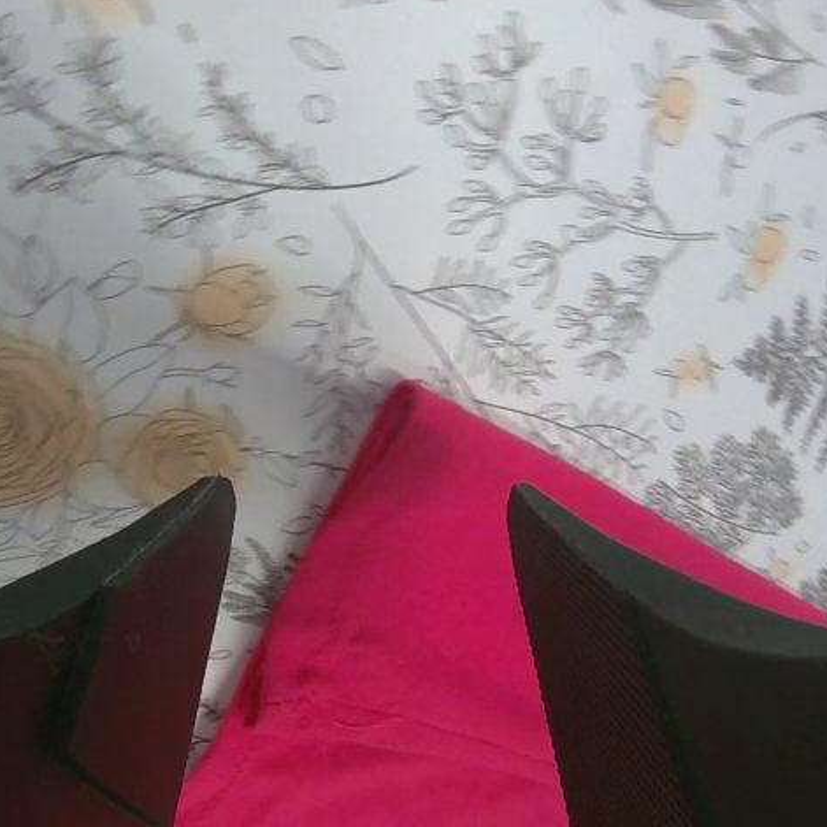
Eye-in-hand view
- sideways alignment to the red cloth seen at [387, 708]: 0.6cm to the right
